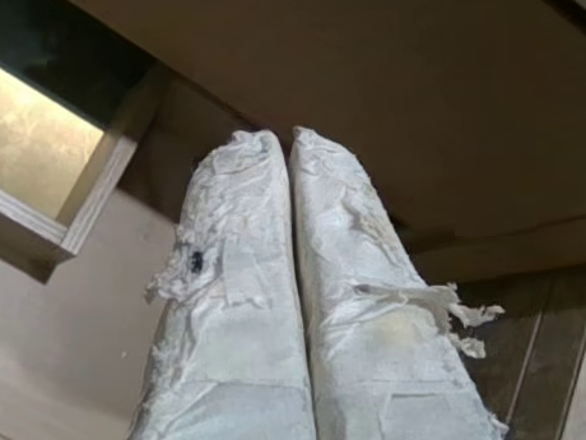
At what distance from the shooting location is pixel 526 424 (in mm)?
708

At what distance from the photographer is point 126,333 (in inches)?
31.53

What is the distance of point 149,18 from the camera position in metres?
0.62

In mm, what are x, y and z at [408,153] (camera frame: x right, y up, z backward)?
(89, 52, -657)

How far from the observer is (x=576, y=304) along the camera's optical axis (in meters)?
0.74

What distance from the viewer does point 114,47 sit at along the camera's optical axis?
2.767ft

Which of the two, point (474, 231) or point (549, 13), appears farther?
point (474, 231)

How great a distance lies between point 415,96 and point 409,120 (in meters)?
0.03

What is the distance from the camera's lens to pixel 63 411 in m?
0.76

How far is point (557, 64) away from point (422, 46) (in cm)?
8.1

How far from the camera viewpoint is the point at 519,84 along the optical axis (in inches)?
20.99

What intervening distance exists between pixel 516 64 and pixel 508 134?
8.2cm

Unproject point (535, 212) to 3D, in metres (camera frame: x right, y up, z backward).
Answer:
(0.191, 0.006, -0.674)

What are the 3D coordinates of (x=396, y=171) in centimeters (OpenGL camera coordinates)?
(8.4, 4.0, -68.8)

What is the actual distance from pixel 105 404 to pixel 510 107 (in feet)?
1.53

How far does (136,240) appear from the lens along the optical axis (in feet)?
2.68

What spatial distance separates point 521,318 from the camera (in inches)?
30.42

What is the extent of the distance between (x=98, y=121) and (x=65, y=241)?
0.21 m

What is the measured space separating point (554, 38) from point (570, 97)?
5.7 cm
